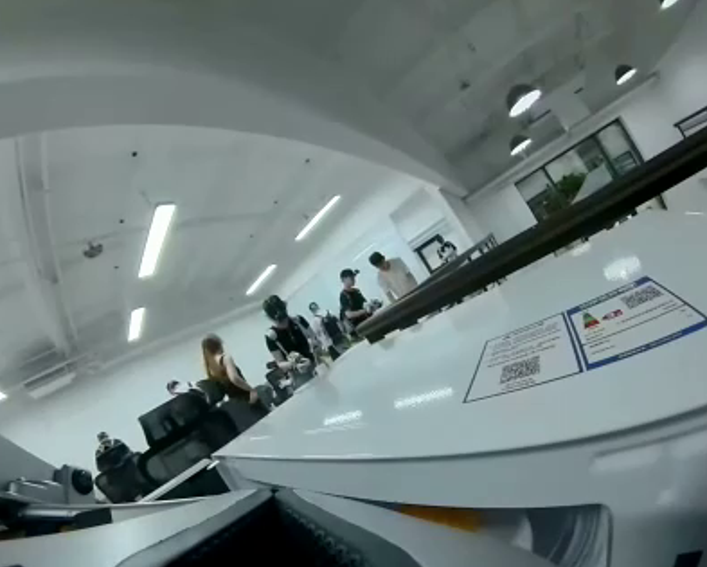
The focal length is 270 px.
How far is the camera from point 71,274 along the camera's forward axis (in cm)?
232.4

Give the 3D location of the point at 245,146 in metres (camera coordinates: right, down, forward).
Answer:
(-1.231, -1.753, 3.167)

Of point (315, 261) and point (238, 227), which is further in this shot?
point (315, 261)

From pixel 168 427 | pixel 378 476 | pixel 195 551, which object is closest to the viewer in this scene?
pixel 195 551

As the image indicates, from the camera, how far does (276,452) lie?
0.522ft

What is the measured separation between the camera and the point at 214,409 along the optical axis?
3.150 ft

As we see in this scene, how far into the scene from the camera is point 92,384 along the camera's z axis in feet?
10.219

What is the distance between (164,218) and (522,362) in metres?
2.945

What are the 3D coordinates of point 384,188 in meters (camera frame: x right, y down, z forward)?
(0.559, -1.665, 4.933)

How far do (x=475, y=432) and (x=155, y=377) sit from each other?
529.3 cm

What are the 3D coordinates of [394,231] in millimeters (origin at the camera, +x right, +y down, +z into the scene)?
(709, -891, 4843)

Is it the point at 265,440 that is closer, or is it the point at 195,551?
the point at 195,551

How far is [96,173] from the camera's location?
1.969m

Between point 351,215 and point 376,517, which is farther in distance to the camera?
point 351,215

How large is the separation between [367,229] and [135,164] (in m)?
3.684

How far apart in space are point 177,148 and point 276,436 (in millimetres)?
3374

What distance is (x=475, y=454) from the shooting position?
0.077 metres

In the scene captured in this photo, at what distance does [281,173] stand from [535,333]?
4248mm

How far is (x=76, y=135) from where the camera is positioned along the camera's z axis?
5.234 feet

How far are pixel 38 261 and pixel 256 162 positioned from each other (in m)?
2.930

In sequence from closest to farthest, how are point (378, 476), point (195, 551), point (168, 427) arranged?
point (195, 551)
point (378, 476)
point (168, 427)

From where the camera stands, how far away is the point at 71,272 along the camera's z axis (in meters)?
2.308

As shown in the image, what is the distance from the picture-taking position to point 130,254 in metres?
2.936
